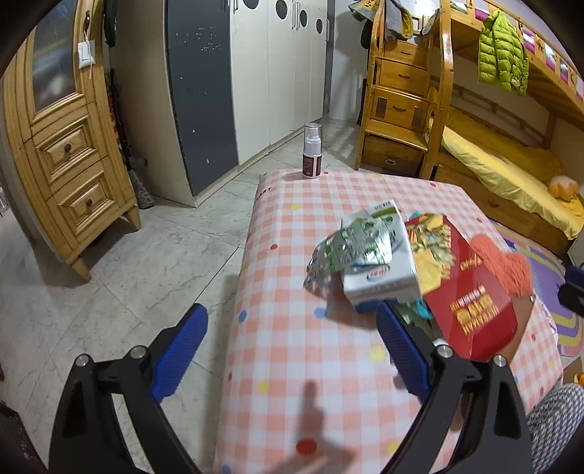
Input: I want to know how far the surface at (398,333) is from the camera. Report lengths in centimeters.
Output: Looks like 8.3 cm.
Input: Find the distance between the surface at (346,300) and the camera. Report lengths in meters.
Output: 0.210 m.
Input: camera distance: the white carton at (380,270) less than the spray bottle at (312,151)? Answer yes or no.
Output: yes
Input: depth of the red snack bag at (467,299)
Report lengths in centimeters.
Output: Looks like 15.1 cm.
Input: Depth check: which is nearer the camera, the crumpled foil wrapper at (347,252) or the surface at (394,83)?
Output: The crumpled foil wrapper at (347,252) sits closer.
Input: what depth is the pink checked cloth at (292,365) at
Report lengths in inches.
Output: Estimated at 6.6 in.
